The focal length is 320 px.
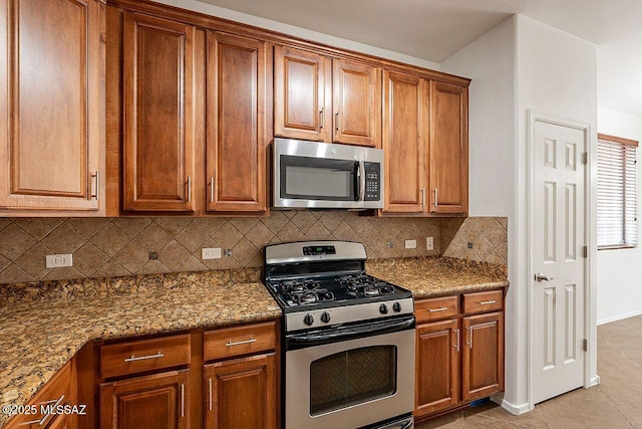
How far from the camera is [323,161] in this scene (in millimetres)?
2078

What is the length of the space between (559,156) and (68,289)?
3.44m

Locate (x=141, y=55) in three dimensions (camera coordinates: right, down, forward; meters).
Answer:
(-0.97, -0.86, 1.73)

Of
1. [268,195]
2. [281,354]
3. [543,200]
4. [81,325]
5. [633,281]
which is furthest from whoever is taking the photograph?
[633,281]

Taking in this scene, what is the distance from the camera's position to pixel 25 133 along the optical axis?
1.29 metres

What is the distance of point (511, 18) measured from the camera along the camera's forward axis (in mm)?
2316

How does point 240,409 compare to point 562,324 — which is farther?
point 562,324

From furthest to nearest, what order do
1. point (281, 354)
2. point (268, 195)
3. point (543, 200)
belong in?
point (543, 200)
point (268, 195)
point (281, 354)

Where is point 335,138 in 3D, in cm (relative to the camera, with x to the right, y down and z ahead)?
(10, -52, 219)

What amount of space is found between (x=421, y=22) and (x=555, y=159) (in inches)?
56.8

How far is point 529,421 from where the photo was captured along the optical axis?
2184 millimetres

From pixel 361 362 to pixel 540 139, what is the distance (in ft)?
6.68

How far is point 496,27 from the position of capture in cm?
244

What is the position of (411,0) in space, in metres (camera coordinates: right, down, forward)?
(0.60, -1.42, 2.13)

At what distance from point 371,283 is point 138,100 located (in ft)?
5.79

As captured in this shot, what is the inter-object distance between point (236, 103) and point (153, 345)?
1362 mm

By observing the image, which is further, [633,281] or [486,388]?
[633,281]

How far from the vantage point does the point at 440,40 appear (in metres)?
2.63

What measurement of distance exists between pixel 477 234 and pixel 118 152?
254 centimetres

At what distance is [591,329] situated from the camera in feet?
8.55

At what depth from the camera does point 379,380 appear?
1.90 m

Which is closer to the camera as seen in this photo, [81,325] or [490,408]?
[81,325]

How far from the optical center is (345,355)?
179cm
